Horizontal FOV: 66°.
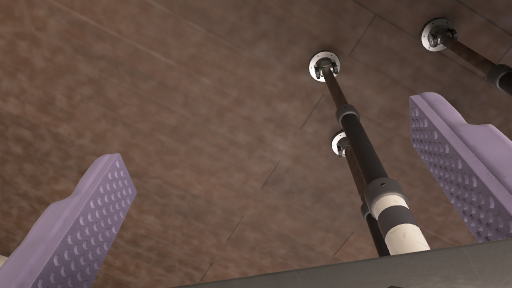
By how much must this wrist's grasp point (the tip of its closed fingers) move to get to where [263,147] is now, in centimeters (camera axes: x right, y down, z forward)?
(2.3, 1.1, 120.9)

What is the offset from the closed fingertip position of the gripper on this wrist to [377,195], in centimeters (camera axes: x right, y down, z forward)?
(17.6, 7.4, 42.7)

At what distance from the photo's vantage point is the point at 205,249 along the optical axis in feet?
5.206

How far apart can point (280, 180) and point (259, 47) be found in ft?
1.595

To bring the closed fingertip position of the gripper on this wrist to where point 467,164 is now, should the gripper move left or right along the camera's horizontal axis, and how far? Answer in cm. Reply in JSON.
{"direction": "right", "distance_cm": 5.1}

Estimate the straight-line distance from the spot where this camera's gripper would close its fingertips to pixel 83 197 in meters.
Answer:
0.066

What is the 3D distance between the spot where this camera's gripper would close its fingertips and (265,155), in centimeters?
122.4

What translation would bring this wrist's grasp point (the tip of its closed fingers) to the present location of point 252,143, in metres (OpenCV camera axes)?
(-0.015, -0.003, 1.203)

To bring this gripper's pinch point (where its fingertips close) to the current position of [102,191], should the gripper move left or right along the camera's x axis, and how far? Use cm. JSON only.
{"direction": "left", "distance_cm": 5.6}

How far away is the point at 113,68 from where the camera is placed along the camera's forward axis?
124.7 centimetres

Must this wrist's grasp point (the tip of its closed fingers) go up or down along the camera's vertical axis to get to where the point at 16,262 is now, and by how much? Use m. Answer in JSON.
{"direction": "down", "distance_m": 0.030}

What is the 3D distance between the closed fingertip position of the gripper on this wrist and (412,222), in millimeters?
434

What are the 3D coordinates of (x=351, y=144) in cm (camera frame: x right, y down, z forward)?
(18.3, 0.1, 75.4)

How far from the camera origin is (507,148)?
10.1 cm

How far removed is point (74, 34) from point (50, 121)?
327 mm

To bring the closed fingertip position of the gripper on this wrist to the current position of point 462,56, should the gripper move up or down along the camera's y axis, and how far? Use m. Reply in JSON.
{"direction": "up", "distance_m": 0.217}

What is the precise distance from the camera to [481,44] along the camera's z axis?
3.858 feet

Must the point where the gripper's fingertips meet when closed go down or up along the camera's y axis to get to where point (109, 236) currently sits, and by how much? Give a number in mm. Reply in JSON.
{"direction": "down", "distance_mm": 30}

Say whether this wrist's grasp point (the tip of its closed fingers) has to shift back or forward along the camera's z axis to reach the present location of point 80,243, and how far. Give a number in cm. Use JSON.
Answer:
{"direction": "back", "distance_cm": 3.3}

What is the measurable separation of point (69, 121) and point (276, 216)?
810 mm
